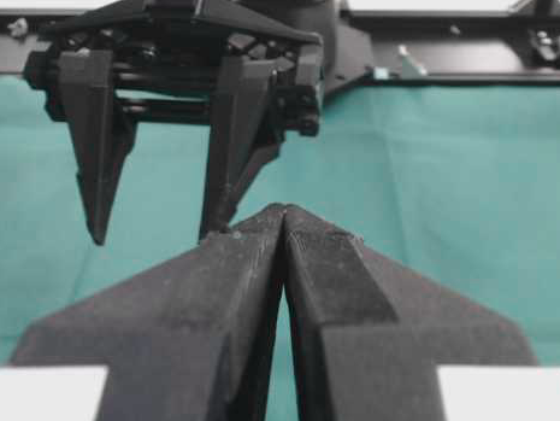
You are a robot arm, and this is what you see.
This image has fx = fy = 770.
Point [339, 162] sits 592 mm from the camera.
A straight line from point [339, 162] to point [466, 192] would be 98 mm long.
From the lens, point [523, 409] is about 54 mm away.
